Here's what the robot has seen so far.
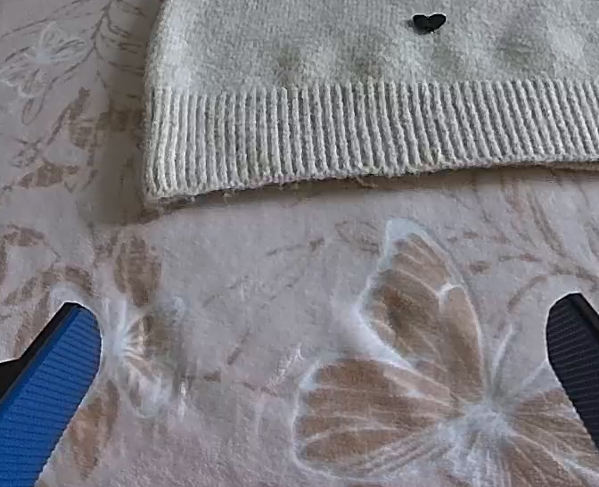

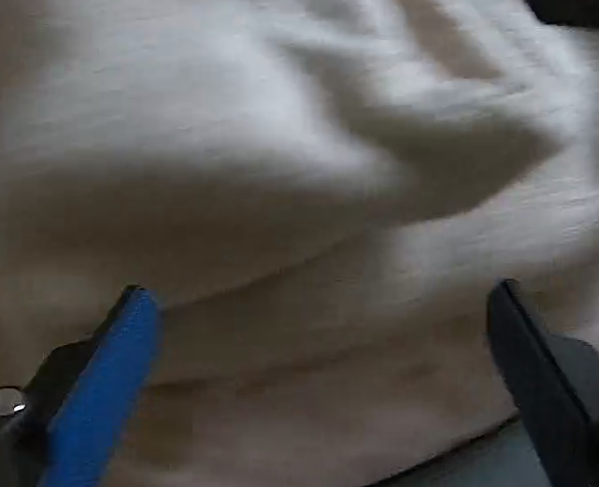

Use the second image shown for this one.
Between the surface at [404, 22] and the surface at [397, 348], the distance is 0.140 metres.
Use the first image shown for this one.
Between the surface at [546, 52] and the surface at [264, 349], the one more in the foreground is the surface at [264, 349].
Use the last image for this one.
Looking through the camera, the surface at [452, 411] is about 0.214 metres away.
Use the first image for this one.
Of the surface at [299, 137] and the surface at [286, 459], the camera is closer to the surface at [286, 459].
